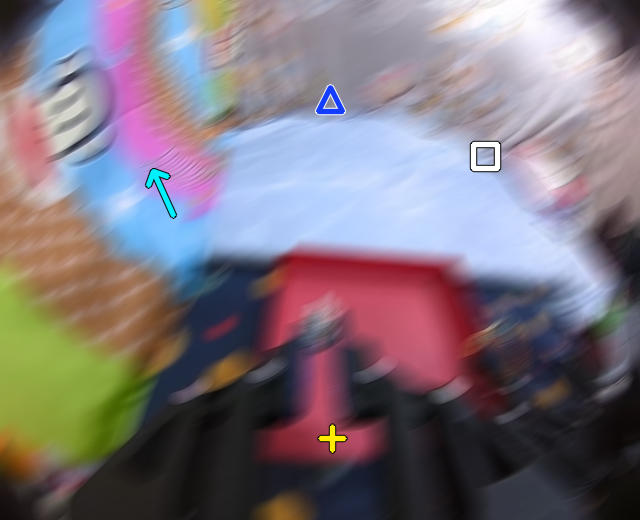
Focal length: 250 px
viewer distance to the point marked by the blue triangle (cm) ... 86.0
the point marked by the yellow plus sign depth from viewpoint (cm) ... 19.1
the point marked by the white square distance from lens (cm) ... 86.9
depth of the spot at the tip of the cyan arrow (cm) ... 33.7
